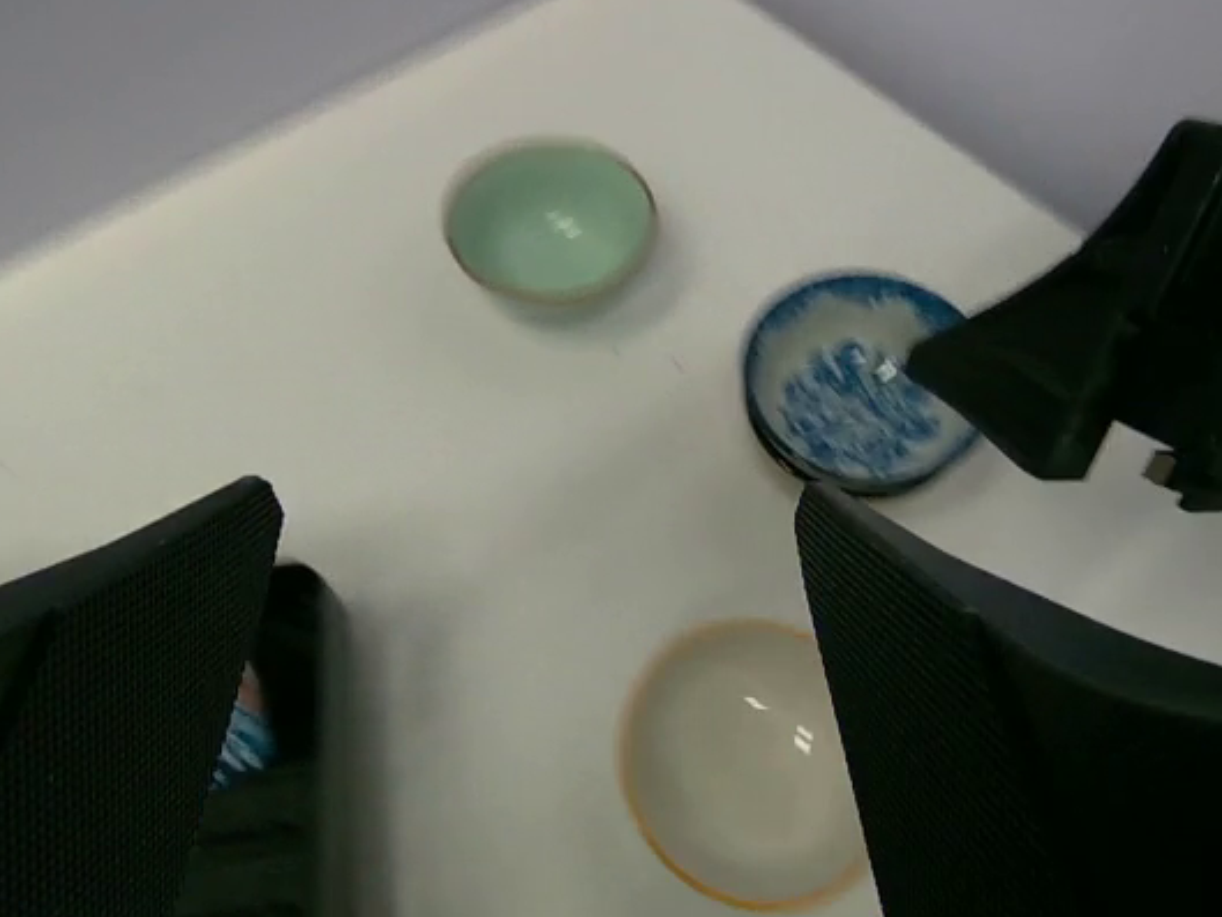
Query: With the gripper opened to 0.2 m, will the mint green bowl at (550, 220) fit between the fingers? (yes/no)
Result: yes
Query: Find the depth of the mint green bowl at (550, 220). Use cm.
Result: It's 55.3 cm away.
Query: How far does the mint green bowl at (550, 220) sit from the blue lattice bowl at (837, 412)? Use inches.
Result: About 8.1 in.
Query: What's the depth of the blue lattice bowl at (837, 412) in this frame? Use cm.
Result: The blue lattice bowl at (837, 412) sits about 47.4 cm away.
